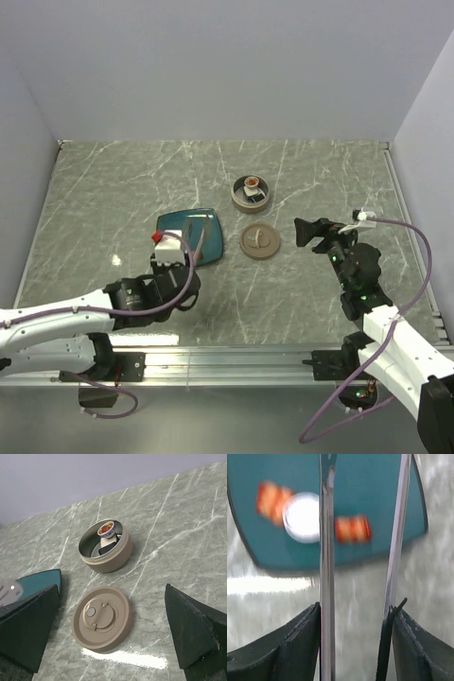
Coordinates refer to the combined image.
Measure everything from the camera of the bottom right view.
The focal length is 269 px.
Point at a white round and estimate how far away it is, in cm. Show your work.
Pixel: (303, 516)
Endpoints: (282, 517), (319, 517)
Apparent size = 319 - 282 = 37 px
Actual size: about 3.2 cm
Depth = focal length * actual size / apparent size = 269 * 3.2 / 37 = 23.3 cm
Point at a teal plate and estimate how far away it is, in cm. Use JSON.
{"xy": [368, 475], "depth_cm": 27.8}
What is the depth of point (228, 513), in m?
0.263
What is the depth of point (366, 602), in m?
0.271
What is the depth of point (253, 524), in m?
0.246
